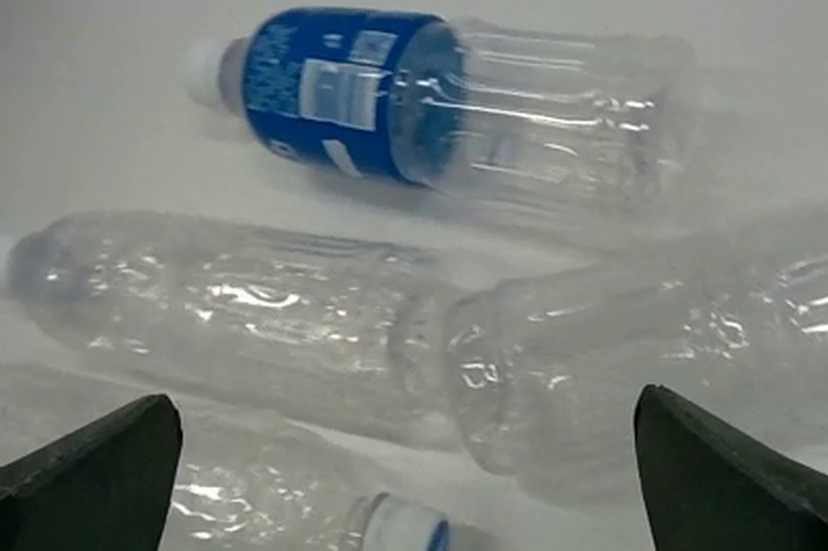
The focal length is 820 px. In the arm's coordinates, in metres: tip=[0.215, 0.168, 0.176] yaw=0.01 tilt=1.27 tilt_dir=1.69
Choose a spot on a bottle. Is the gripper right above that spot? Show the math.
Bottle: at (559, 132)
Going straight down, the gripper lands at: (572, 514)
Error right in the picture ≈ 0.007 m
Error up in the picture ≈ 0.148 m
Picture right, in the arm's axes = (cos(yaw), sin(yaw)) = (cos(0.01), sin(0.01)) = (1.000, 0.010)
Picture up, in the arm's axes = (-sin(yaw), cos(yaw)) = (-0.010, 1.000)
Move = error right × picture right + error up × picture up = 0.007 × (1.000, 0.010) + 0.148 × (-0.010, 1.000) = (0.006, 0.148) m
Target = tip + move = (0.215, 0.168) + (0.006, 0.148) = (0.221, 0.316) m
Length of the move = √(0.006² + 0.148²) = 0.148 m
Lined up (within 0.02 m)? 0.148 ≥ 0.02, so no
